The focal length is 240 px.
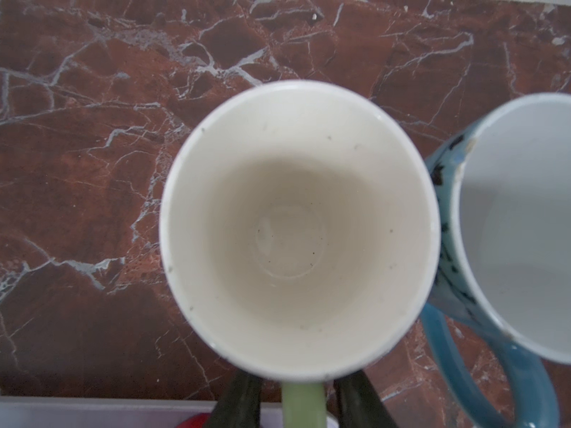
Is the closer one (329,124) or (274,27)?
(329,124)

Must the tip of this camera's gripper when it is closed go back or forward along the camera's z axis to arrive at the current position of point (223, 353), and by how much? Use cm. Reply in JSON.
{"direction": "back", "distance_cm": 2.9}

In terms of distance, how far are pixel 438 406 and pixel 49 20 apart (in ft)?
1.256

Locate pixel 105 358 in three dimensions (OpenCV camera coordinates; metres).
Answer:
(-0.114, 0.086, 0.158)

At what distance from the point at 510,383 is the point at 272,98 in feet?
0.418

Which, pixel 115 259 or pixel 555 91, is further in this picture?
pixel 555 91

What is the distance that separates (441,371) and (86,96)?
0.917 feet

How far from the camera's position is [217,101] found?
184 millimetres

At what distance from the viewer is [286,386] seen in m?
0.075

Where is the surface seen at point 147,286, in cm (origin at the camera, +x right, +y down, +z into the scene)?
(-9.1, 4.5, 16.5)

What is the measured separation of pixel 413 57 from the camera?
0.644 feet

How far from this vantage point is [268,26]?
195mm

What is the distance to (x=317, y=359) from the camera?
2.69 inches

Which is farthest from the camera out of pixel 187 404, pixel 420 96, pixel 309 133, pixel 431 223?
pixel 420 96

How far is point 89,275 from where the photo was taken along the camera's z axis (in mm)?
164

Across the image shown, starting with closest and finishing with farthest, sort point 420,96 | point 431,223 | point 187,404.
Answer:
point 431,223
point 187,404
point 420,96

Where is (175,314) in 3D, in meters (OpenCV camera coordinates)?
(-0.072, 0.062, 0.163)

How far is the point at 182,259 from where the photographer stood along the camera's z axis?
0.071 meters

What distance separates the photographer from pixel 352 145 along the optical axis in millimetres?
90

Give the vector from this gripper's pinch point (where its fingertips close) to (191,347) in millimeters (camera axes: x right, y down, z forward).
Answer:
(-64, 31, 66)

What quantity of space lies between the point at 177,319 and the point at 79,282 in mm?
68

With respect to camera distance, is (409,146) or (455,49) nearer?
(409,146)

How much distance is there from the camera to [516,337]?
2.68 inches

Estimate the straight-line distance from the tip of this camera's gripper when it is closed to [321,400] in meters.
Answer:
0.021

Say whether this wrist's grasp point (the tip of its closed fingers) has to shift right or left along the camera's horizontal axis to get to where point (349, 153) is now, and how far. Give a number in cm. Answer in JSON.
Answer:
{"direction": "right", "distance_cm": 2.2}

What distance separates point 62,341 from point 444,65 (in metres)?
0.337

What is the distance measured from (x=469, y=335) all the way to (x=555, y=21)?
0.887 feet
